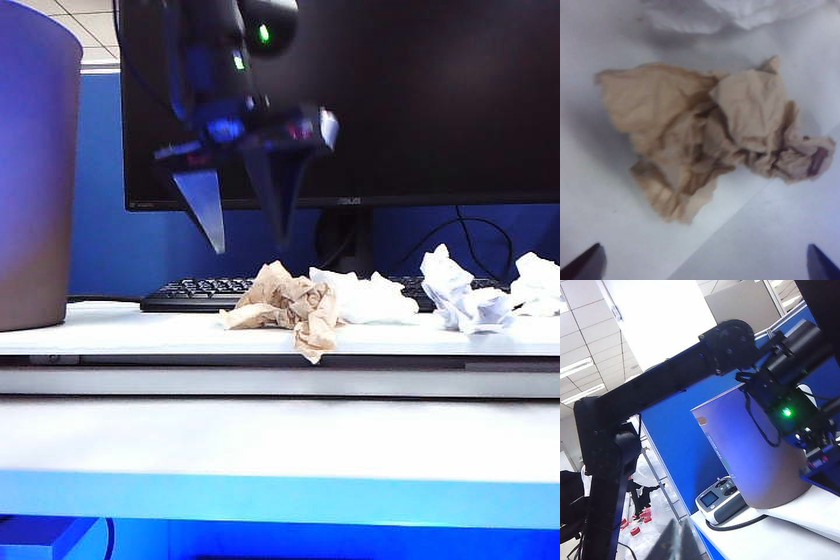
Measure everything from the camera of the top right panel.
need to line up on the tan ball @ [713, 134], how much each way
(in centimetres) Digits only. Use signs: + is right and up.
=> +0.1, +1.8
